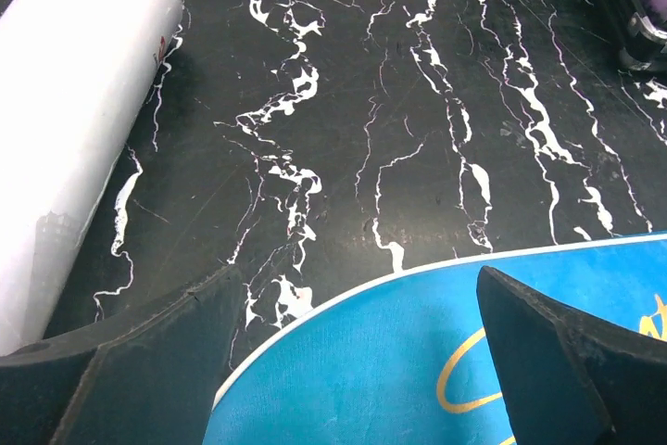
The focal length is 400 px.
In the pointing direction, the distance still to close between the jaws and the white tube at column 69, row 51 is 3.7 inches.
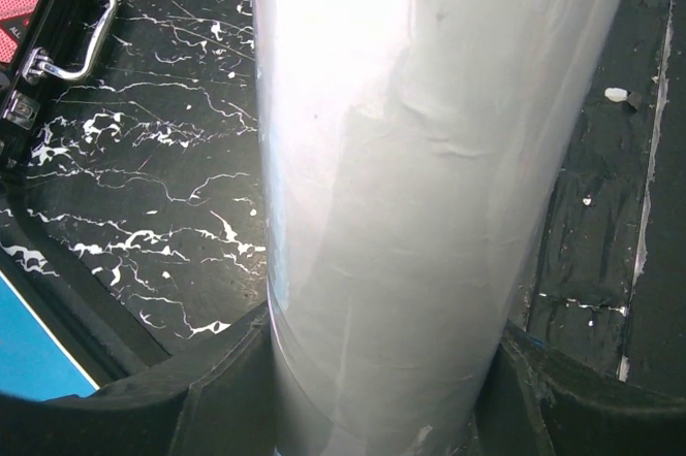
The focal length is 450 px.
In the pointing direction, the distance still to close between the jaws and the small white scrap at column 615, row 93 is 9.3 inches.
